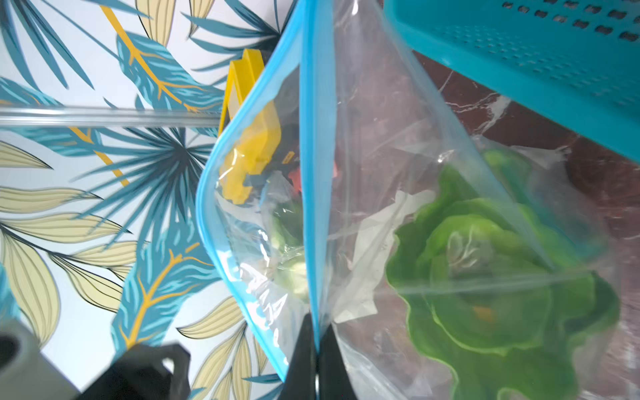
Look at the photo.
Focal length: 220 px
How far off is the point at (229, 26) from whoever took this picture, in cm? 45.9 cm
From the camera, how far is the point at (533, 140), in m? 0.213 m
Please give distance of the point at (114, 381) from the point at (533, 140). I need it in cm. 41.2 cm
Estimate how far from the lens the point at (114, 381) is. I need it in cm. 17.7 cm
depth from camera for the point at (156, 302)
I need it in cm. 55.0 cm
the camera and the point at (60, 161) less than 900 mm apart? yes
